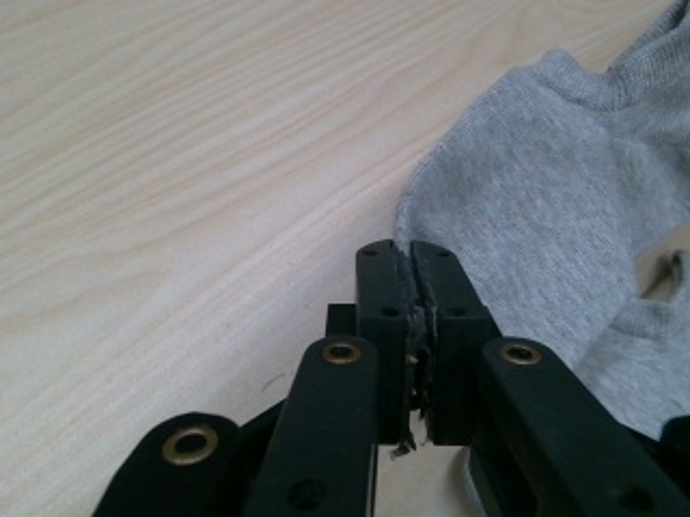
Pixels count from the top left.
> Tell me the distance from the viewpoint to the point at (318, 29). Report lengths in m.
0.256 m.
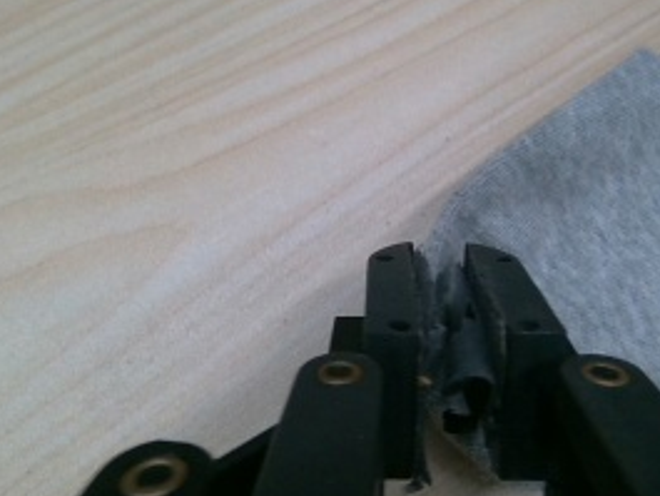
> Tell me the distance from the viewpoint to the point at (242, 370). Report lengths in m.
0.115 m.
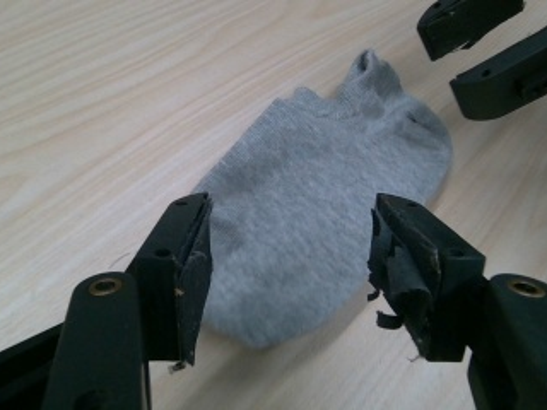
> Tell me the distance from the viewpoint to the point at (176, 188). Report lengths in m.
0.166 m.
